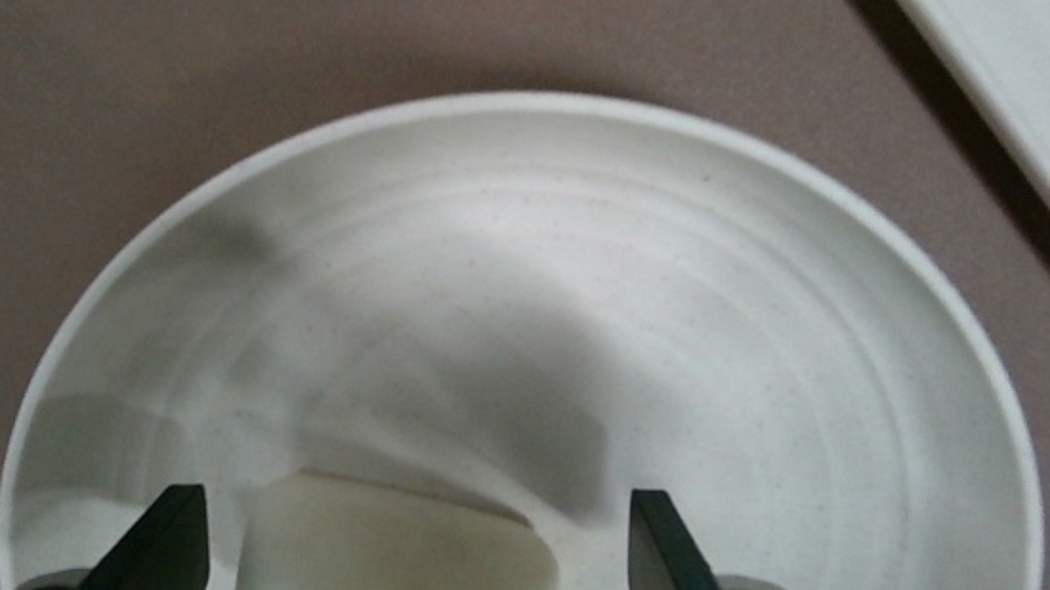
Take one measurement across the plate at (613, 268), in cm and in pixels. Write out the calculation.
Actual span ≈ 17.7 cm
Opposite edges: (23, 399), (1016, 399)
Apparent span = 1016 − 23 = 993 px
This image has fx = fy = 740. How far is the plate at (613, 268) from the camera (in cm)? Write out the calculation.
Distance = focal length × actual span / apparent span = 740 × 17.7 / 993 = 13.2 cm
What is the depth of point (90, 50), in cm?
13.8
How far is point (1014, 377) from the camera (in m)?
0.155
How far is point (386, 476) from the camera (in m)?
0.161
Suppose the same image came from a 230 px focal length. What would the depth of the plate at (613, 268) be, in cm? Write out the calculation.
Distance = focal length × actual span / apparent span = 230 × 17.7 / 993 = 4.1 cm
